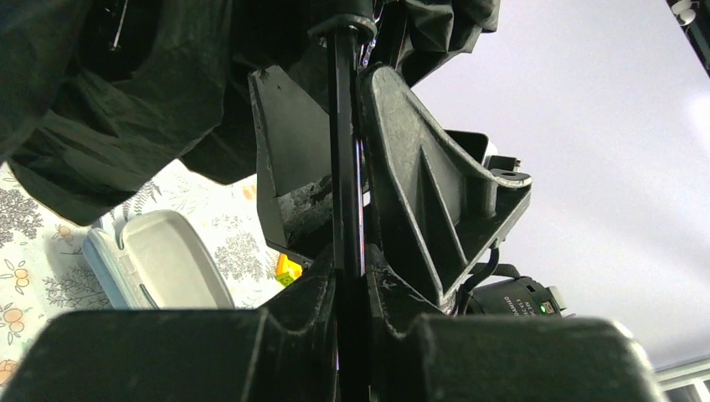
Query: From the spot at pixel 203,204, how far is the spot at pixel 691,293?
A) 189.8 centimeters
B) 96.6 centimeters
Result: B
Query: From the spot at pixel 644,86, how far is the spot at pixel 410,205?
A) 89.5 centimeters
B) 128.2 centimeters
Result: A
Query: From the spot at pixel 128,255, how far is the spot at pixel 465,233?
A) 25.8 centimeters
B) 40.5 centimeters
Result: B
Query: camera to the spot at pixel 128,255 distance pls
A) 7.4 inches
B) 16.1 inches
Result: B
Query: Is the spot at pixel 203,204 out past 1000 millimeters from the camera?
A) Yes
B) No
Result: B
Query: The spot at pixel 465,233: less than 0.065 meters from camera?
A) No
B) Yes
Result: A
